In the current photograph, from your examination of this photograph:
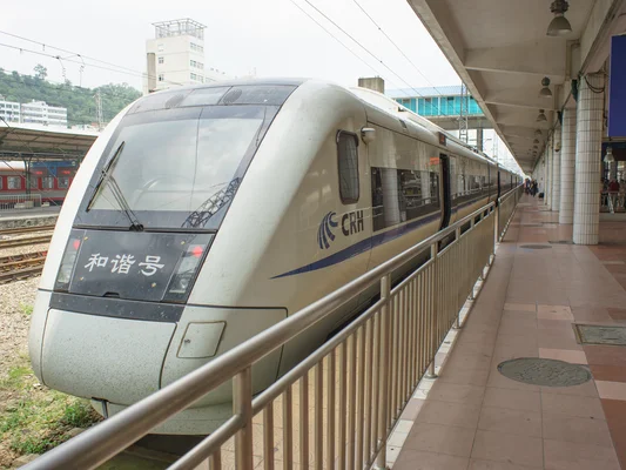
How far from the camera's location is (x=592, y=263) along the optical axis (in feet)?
33.6

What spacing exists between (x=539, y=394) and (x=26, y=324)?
7361 millimetres

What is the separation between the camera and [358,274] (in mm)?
5563

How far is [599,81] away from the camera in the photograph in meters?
12.8

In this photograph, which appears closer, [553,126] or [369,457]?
[369,457]

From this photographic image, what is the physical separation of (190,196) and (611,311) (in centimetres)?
505

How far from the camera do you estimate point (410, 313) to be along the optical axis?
3.48 m

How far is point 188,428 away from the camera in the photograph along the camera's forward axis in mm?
3697

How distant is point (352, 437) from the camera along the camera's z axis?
8.00 feet

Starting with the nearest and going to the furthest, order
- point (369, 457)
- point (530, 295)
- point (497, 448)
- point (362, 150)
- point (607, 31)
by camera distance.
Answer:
point (369, 457)
point (497, 448)
point (362, 150)
point (530, 295)
point (607, 31)

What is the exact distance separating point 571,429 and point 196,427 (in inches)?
92.5

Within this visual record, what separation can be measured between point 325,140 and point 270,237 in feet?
3.80

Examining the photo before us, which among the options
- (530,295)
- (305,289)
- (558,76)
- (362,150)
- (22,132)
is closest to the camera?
(305,289)

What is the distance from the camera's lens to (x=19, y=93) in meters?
39.4

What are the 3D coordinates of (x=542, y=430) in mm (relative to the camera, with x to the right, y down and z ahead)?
(1405, 1200, 3523)

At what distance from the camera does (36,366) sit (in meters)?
4.08

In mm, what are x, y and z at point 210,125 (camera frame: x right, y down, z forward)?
(-861, -926, 4790)

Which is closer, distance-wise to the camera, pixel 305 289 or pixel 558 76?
pixel 305 289

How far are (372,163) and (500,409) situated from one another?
303cm

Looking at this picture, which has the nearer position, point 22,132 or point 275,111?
point 275,111

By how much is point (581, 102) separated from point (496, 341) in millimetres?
9816

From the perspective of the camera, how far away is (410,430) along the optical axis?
11.6ft

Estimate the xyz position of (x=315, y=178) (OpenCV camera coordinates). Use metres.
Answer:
(0.02, -0.47, 4.67)
